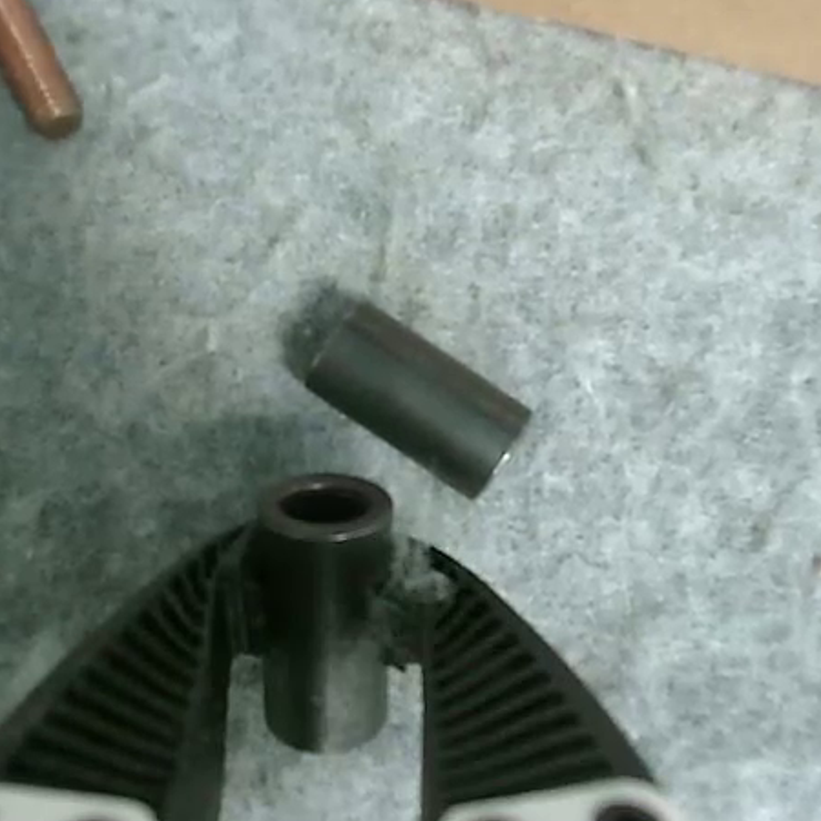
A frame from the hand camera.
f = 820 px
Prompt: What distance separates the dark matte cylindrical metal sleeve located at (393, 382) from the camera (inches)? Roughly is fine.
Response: 5 in.

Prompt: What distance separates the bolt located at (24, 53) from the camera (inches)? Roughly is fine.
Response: 6 in.

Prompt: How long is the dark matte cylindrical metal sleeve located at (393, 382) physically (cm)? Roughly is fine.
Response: 3 cm.

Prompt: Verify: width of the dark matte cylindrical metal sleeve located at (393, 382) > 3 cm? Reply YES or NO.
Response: NO.

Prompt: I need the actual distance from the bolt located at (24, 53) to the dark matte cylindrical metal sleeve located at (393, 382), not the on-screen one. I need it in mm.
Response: 88 mm.

